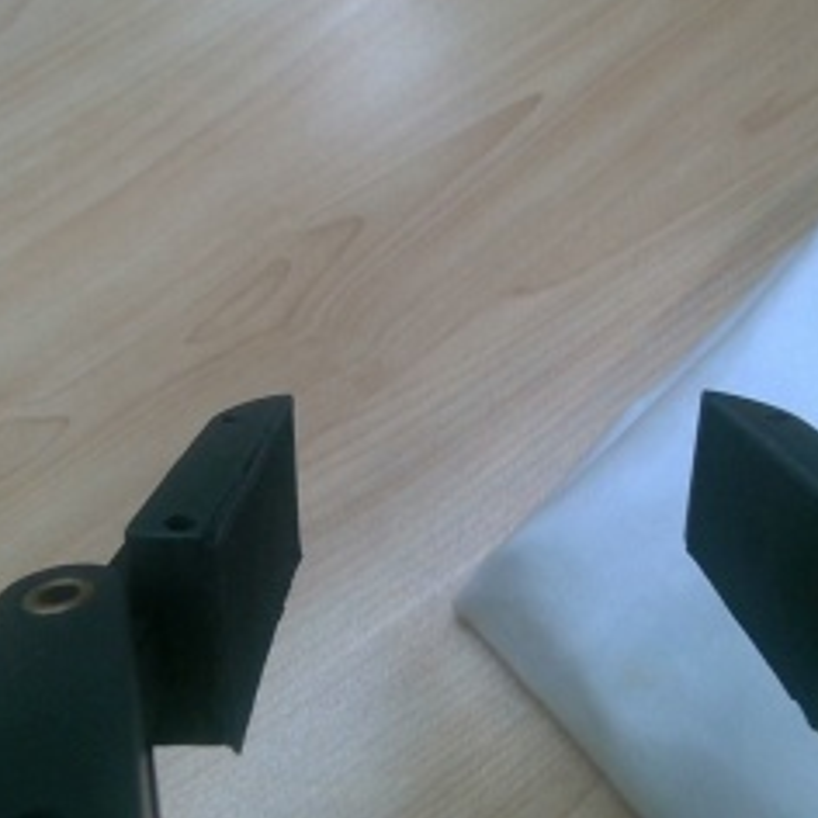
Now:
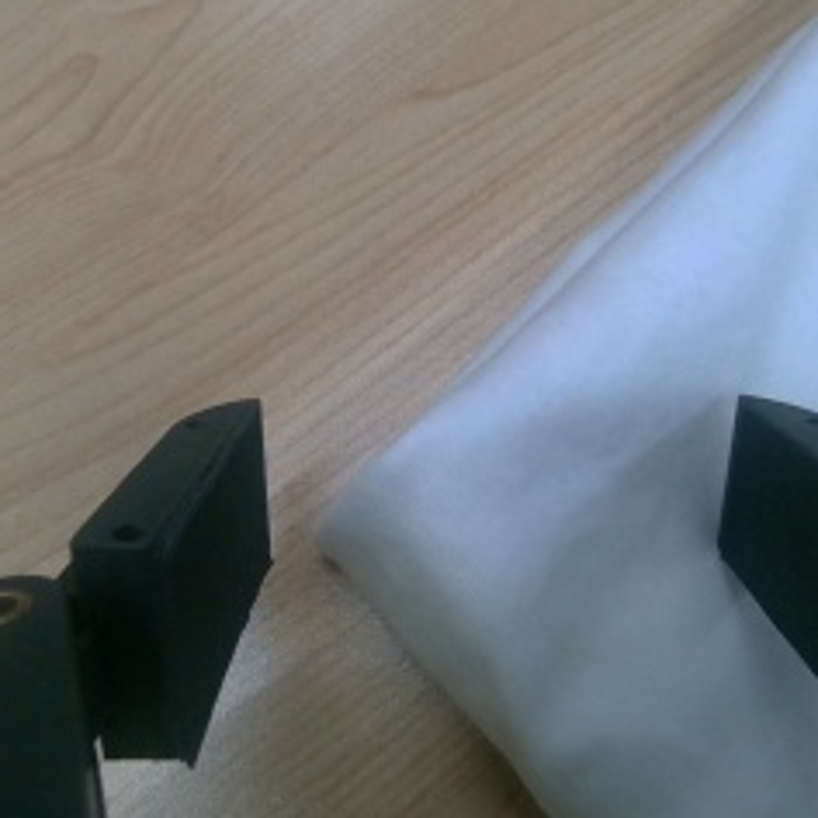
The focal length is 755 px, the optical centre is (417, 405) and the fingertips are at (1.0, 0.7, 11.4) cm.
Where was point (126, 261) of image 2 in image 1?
[314, 408]
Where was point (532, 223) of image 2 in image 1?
[599, 386]
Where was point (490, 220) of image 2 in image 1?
[569, 383]
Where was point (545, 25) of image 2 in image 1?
[606, 241]
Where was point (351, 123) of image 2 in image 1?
[469, 311]
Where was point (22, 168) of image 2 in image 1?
[240, 341]
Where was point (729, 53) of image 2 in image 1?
[739, 262]
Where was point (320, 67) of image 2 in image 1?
[446, 271]
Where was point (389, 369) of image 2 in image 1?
[501, 488]
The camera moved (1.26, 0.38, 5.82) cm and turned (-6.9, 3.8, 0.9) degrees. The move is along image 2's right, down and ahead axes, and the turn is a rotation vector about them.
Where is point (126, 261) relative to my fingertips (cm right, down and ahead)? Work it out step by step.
In image 1: (314, 408)
Lens distortion: small
Corrected for the turn = (314, 408) rotated by (6.9, -3.8, -0.9) degrees = (261, 318)
Shift in x = 261 - 126 = 135 px
Pixels from centre = 261 - 417 = -156 px
Depth = (focal length * move right - pixels from centre * move ahead) / shift = (755 * 1.26 - (-156) * 5.82) / 135 = (951.3 - (-907.92)) / 135 = 1859.22 / 135 = 13.8 cm
Right of the camera = (x - centre x) * depth / focal length = (126 - 417) * 13.8 / 755 = -5.3 cm
Down from the camera = (y - centre y) * depth / focal length = (261 - 405) * 13.8 / 755 = -2.6 cm
From the fingertips = (right, down, depth) - fingertips = (-5.3, -2.6, 13.8) - (1.0, 0.7, 11.4) = (-6.3, -3.3, 2.4) cm
Would the fingertips close on that exact spot? no
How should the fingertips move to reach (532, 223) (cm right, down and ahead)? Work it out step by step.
In image 1: (599, 386)
Lens distortion: small
Corrected for the turn = (599, 386) rotated by (6.9, -3.8, -0.9) degrees = (547, 293)
Shift in y = 293 - 223 = 70 px
Pixels from centre = 293 - 405 = -112 px
Depth = (focal length * move down - pixels from centre * move ahead) / shift = (755 * 0.38 - (-112) * 5.82) / 70 = (286.9 - (-651.84)) / 70 = 938.74 / 70 = 13.4 cm
Right of the camera = (x - centre x) * depth / focal length = (532 - 417) * 13.4 / 755 = 2.0 cm
Down from the camera = (y - centre y) * depth / focal length = (223 - 405) * 13.4 / 755 = -3.2 cm
From the fingertips = (right, down, depth) - fingertips = (2.0, -3.2, 13.4) - (1.0, 0.7, 11.4) = (1.0, -3.9, 2.0) cm
Would the fingertips close on that exact spot? no
